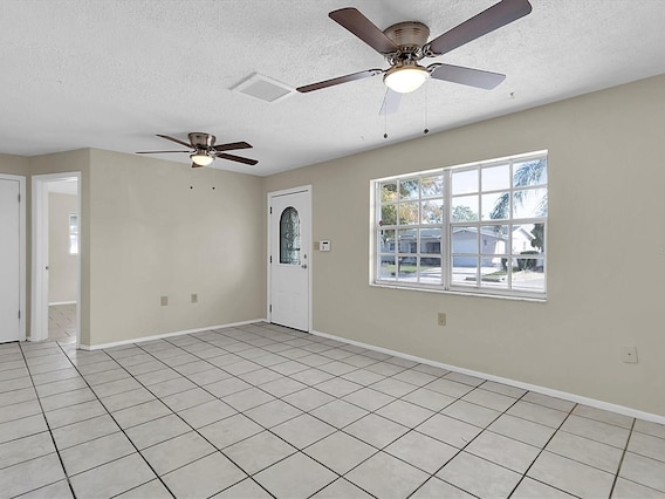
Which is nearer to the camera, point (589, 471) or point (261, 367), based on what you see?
point (589, 471)

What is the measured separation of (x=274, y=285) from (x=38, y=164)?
139 inches

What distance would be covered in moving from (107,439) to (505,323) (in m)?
3.20

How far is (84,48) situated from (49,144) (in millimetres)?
2691

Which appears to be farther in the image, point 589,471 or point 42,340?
point 42,340

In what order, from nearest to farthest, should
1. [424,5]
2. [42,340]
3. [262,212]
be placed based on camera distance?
1. [424,5]
2. [42,340]
3. [262,212]

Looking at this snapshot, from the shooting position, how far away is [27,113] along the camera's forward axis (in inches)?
126

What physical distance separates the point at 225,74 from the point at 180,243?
3.17 m

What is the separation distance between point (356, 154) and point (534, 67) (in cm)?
240

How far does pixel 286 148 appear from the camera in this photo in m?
4.36

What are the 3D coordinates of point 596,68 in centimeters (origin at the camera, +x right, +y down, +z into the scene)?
(176, -121, 247)

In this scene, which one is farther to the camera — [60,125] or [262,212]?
[262,212]

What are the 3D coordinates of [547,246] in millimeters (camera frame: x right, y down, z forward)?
(1797, -25, 3094)

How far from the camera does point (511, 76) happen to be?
2.58 meters

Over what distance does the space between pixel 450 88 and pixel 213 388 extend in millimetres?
3111

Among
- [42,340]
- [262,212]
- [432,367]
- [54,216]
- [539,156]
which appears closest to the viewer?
[539,156]

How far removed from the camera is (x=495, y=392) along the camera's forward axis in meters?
3.12

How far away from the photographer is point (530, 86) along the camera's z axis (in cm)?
272

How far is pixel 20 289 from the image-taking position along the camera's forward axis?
4.67 meters

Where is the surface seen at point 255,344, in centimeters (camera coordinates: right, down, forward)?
(-97, 120, 462)

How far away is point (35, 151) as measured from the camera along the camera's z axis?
4503 mm

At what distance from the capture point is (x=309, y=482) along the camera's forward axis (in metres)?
1.95

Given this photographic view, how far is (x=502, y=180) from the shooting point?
11.4ft
